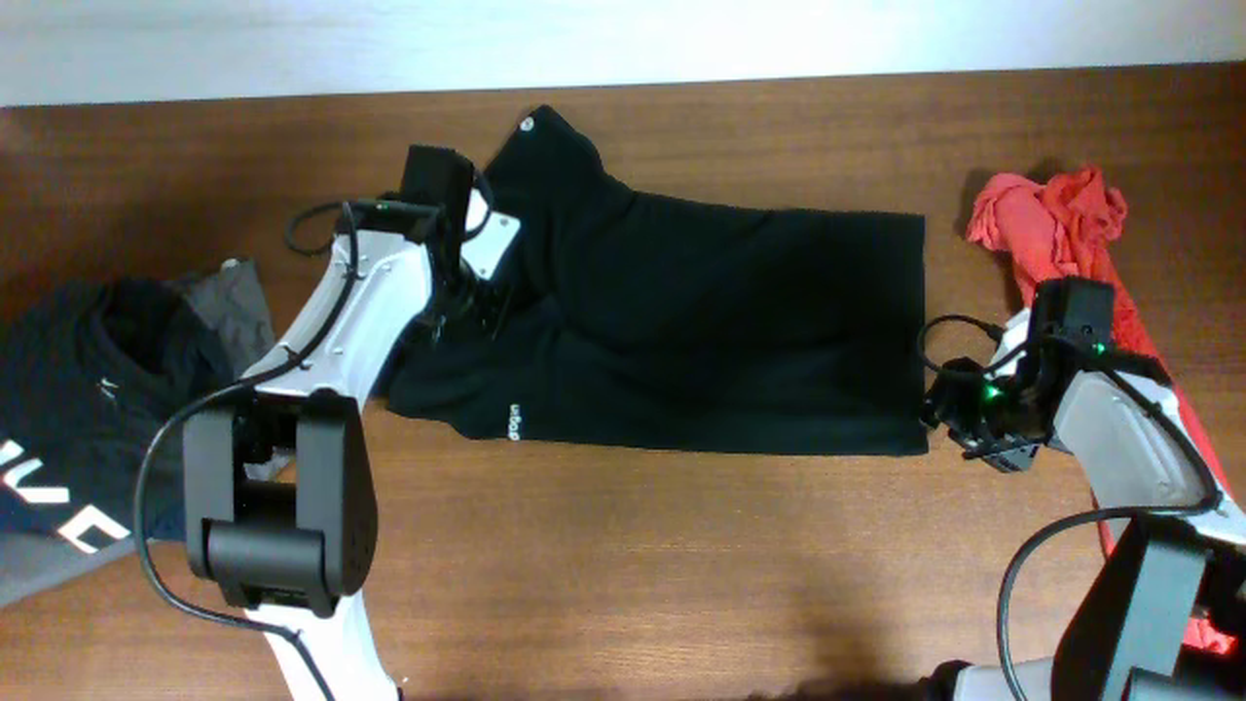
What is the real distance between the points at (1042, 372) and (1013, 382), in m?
0.12
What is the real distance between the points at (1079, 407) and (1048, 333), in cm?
13.2
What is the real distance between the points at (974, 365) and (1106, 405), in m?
0.23
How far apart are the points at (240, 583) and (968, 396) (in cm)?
61.4
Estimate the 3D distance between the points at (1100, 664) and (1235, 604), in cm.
8.7
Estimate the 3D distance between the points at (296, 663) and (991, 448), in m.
0.60
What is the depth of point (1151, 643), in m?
0.44
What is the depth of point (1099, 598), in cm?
47.5
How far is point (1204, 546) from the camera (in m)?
0.46
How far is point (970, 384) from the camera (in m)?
0.81
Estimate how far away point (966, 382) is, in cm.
80.6
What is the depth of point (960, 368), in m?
0.81
